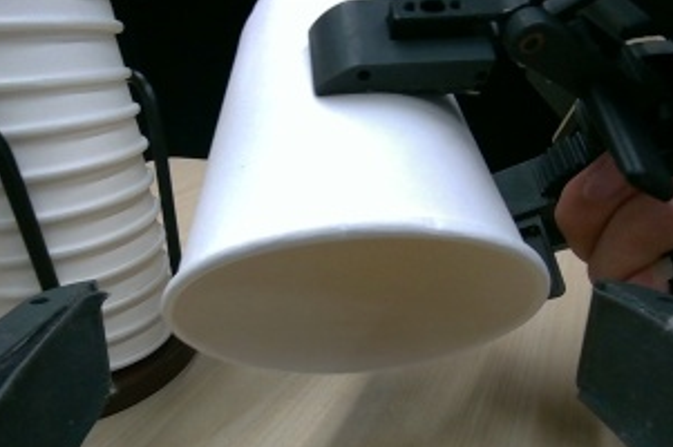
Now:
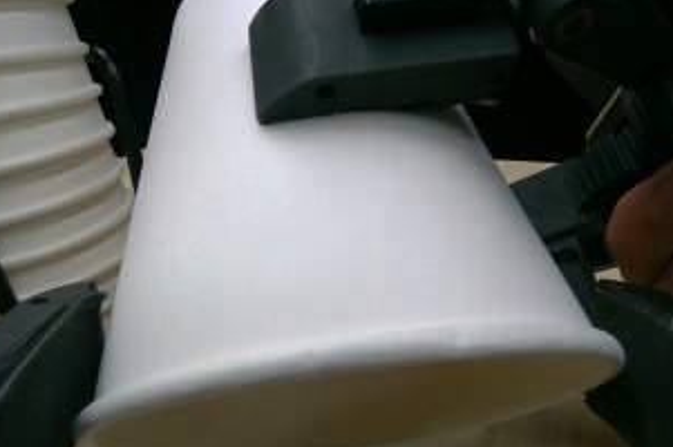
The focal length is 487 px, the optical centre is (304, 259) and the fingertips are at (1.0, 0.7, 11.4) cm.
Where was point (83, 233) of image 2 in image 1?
[118, 232]
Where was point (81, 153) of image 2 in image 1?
[121, 162]
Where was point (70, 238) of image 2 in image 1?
[107, 235]
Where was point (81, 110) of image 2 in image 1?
[123, 126]
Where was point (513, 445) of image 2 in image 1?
[490, 415]
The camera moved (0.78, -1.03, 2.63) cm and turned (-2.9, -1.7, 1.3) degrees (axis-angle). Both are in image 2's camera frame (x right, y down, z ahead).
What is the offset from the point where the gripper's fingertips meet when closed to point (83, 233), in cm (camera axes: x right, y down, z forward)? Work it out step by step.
Same point in image 1: (118, 232)
Lens distortion: small
With the camera's turn undone = (118, 232) rotated by (2.9, 1.7, -1.3) degrees = (133, 212)
Shift in x = 133 - 83 = 50 px
Pixels from centre = 133 - 304 = -171 px
Depth = (focal length * move right - pixels from centre * move ahead) / shift = (487 * 0.78 - (-171) * 2.63) / 50 = (379.86 - (-449.73)) / 50 = 829.59 / 50 = 16.6 cm
Right of the camera = (x - centre x) * depth / focal length = (83 - 304) * 16.6 / 487 = -7.5 cm
Down from the camera = (y - centre y) * depth / focal length = (233 - 259) * 16.6 / 487 = -0.9 cm
Offset = (right, down, depth) - fingertips = (-7.5, -0.9, 16.6) - (1.0, 0.7, 11.4) = (-8.5, -1.6, 5.2) cm
Between the fingers? no
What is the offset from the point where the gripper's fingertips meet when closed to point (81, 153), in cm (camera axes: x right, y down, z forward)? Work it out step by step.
Same point in image 1: (121, 162)
Lens distortion: small
With the camera's turn undone = (121, 162) rotated by (2.9, 1.7, -1.3) degrees = (133, 141)
Shift in x = 133 - 81 = 52 px
Pixels from centre = 133 - 304 = -171 px
Depth = (focal length * move right - pixels from centre * move ahead) / shift = (487 * 0.78 - (-171) * 2.63) / 52 = (379.86 - (-449.73)) / 52 = 829.59 / 52 = 16.0 cm
Right of the camera = (x - centre x) * depth / focal length = (81 - 304) * 16.0 / 487 = -7.3 cm
Down from the camera = (y - centre y) * depth / focal length = (153 - 259) * 16.0 / 487 = -3.5 cm
Offset = (right, down, depth) - fingertips = (-7.3, -3.5, 16.0) - (1.0, 0.7, 11.4) = (-8.3, -4.2, 4.6) cm
Between the fingers? no
